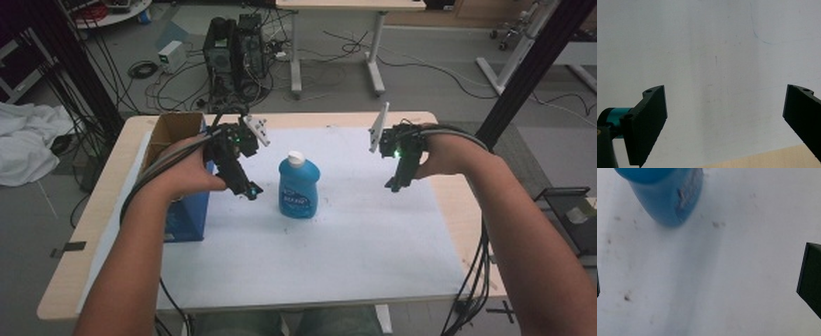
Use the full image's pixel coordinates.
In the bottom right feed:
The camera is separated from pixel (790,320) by 0.289 m.
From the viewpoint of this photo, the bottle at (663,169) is 0.134 m away.
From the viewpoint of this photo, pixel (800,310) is 0.290 m away.
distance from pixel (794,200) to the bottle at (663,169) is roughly 0.209 m
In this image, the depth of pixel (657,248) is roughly 0.284 m.
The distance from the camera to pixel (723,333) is 0.283 m.
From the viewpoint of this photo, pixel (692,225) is 0.288 m away.
